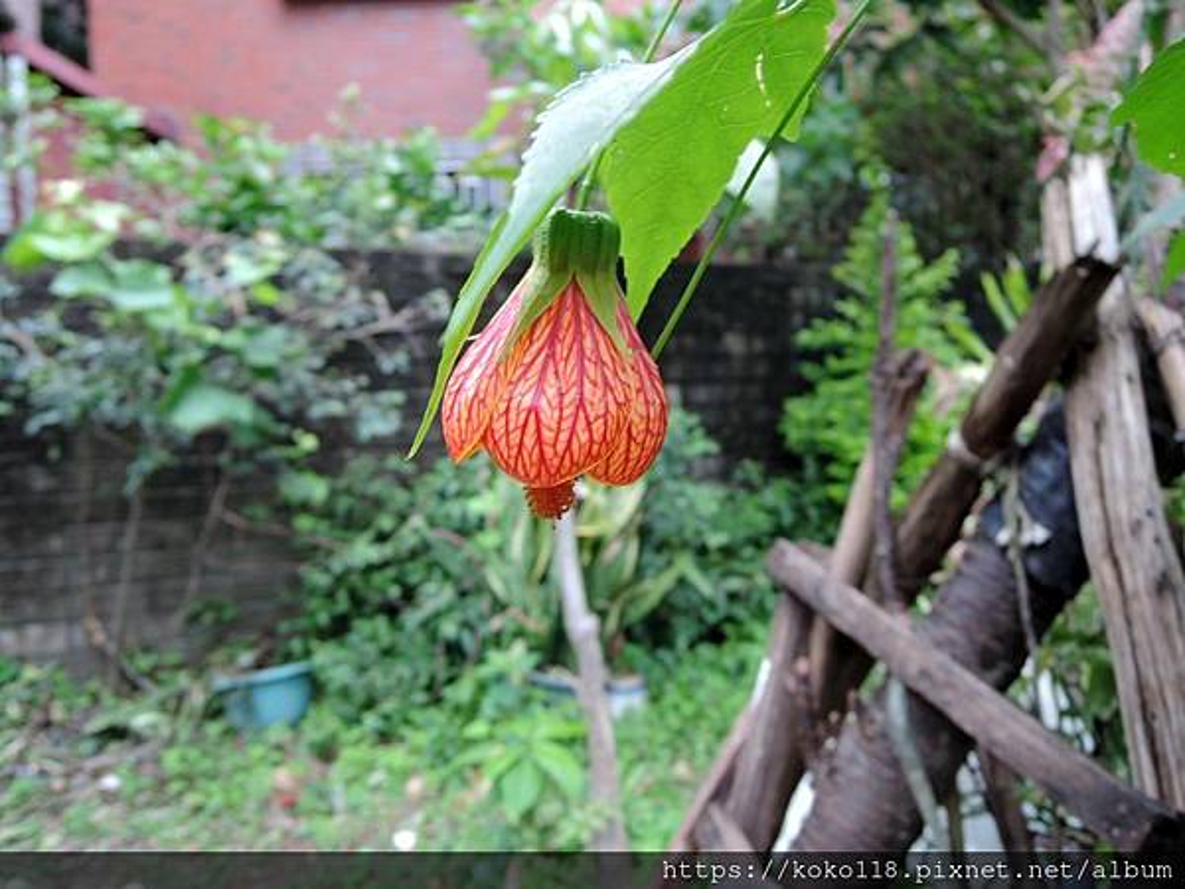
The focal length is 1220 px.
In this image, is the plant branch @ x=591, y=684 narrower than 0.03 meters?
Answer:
no
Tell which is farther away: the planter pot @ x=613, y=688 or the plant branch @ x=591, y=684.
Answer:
the planter pot
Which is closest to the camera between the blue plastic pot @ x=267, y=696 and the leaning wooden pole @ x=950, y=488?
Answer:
the leaning wooden pole
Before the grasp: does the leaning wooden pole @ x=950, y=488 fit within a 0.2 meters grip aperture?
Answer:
yes
